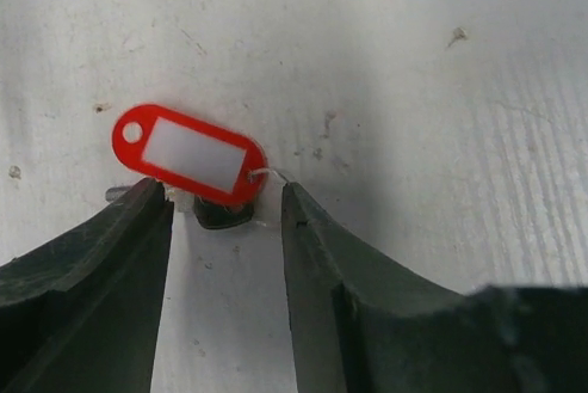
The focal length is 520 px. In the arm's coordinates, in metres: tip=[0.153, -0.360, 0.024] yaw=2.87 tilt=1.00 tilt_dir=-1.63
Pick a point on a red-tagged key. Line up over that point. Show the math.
Red-tagged key: pixel (202, 158)
Spot straight below the gripper: (233, 189)
Gap right in the image ≈ -0.011 m
Gap up in the image ≈ 0.009 m
Image right, in the arm's axes = (cos(yaw), sin(yaw)) = (cos(2.87), sin(2.87)) = (-0.963, 0.268)
Image up, in the arm's axes = (-sin(yaw), cos(yaw)) = (-0.268, -0.963)
Move = gap right × image right + gap up × image up = -0.011 × (-0.963, 0.268) + 0.009 × (-0.268, -0.963) = (0.008, -0.012) m
New position = tip + move = (0.153, -0.360) + (0.008, -0.012) = (0.161, -0.372) m
Distance to move = √(0.008² + (-0.012)²) = 0.014 m
Lined up already (within 0.02 m)? 0.014 < 0.02, so yes
